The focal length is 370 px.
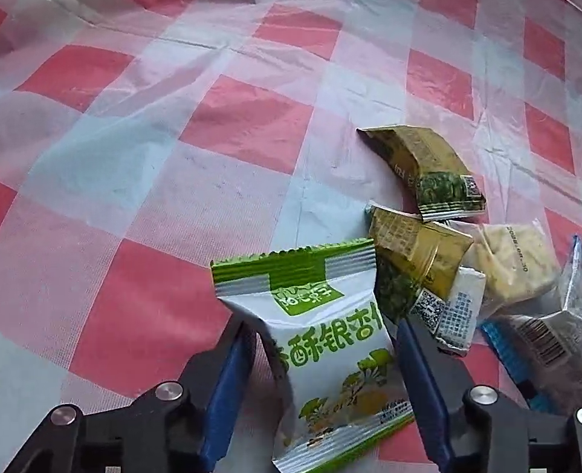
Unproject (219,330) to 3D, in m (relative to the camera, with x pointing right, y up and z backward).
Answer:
(-0.026, -0.033, -0.128)

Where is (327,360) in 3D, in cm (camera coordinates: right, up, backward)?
(1.0, -3.4, -9.9)

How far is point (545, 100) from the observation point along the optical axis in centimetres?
26.3

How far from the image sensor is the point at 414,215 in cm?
16.7

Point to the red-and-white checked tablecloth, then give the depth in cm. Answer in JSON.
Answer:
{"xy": [90, 110], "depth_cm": 16.1}

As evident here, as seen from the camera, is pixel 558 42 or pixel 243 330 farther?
pixel 558 42

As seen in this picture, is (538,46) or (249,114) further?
(538,46)

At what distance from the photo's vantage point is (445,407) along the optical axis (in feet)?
0.233

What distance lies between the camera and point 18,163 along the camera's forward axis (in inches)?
5.40

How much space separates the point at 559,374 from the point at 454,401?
9.9 centimetres

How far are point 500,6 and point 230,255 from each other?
343 mm

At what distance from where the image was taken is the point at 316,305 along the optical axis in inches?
4.10

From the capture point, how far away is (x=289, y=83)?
205 millimetres

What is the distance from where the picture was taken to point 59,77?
0.551ft

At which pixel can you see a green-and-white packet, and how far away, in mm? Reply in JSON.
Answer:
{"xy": [332, 352], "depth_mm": 99}

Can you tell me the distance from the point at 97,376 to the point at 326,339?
79mm

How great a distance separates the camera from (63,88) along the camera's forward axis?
0.541 ft

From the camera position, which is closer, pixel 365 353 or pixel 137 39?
pixel 365 353

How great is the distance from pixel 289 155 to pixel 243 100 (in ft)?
0.143
